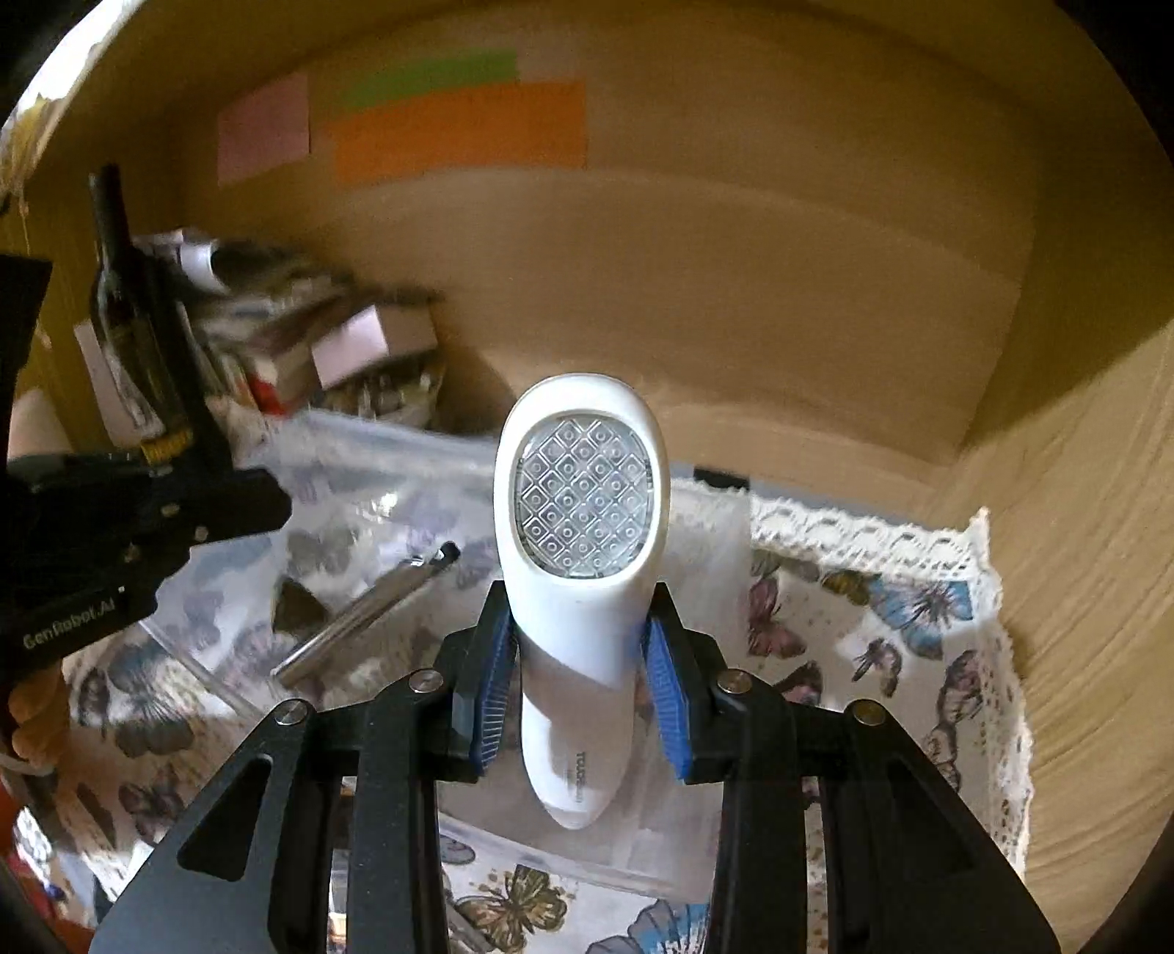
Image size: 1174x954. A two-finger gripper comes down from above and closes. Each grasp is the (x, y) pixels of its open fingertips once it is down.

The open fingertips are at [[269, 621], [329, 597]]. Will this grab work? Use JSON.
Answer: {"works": false, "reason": "slips"}

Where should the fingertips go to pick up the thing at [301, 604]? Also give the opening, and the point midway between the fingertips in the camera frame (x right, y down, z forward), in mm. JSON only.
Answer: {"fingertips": [[289, 568], [305, 659]], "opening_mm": 65, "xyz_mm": [-153, 68, 209]}

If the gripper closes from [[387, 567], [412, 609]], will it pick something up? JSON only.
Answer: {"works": true}

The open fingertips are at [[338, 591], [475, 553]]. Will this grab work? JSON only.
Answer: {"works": false, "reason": "blocked"}

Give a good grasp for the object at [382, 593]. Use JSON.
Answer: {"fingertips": [[373, 574], [399, 622]]}

